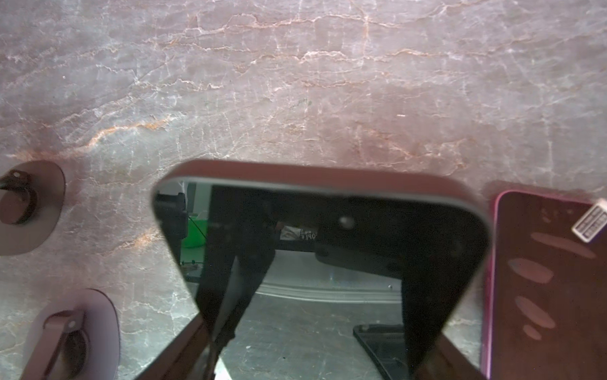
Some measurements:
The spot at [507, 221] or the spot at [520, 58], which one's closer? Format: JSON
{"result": "spot at [507, 221]"}
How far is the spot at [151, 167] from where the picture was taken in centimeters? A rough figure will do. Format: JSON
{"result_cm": 21}
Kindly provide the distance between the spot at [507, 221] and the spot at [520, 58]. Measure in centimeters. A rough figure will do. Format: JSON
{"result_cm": 13}
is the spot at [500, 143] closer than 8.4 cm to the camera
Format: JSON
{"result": false}
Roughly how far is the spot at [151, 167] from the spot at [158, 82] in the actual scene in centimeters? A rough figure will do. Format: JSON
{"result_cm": 8}
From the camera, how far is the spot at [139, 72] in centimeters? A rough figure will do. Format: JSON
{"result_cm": 23}
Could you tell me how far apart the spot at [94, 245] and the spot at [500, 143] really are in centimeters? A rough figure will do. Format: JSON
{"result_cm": 34}
